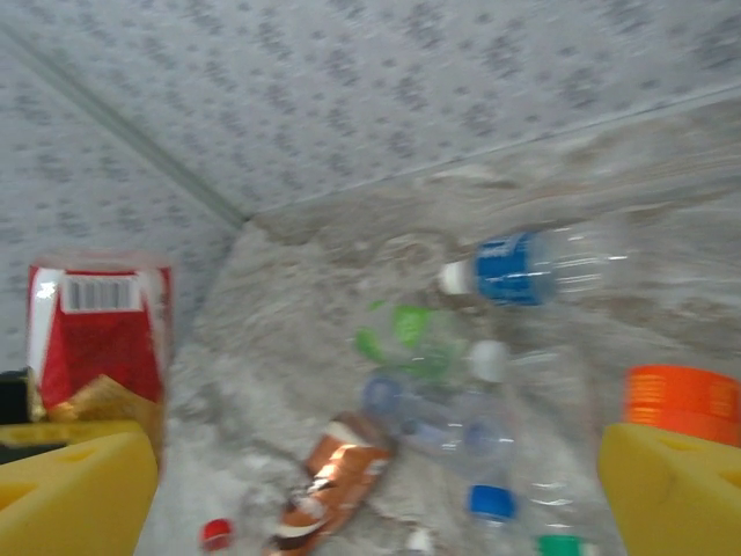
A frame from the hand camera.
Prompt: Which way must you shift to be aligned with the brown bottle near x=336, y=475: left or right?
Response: left

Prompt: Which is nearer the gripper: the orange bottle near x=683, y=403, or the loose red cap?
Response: the orange bottle

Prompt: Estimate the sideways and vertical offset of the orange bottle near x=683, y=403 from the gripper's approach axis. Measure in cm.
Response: 16.8 centimetres right / 9.3 centimetres down

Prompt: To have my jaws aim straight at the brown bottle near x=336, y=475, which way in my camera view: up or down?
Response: down

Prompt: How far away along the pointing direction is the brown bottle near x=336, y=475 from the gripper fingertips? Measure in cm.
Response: 18.9 centimetres

